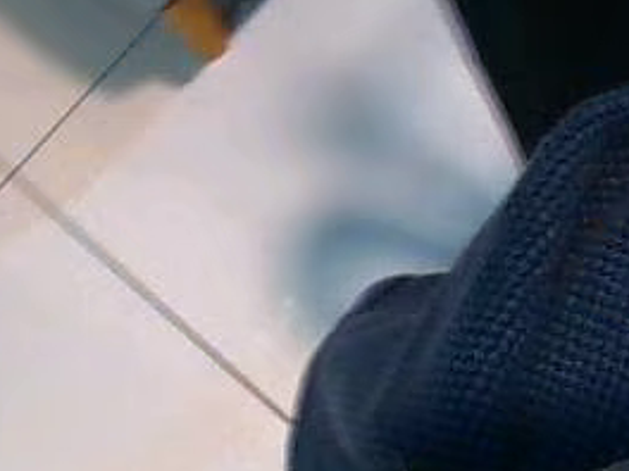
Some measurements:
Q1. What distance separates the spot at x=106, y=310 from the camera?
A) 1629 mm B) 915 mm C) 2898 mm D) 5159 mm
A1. B

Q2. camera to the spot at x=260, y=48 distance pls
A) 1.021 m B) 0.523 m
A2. A

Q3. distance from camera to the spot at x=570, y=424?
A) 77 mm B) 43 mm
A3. A

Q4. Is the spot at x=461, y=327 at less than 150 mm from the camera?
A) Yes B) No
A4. A

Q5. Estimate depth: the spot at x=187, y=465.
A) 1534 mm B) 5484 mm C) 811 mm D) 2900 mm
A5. C

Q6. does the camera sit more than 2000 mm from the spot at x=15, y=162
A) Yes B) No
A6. B

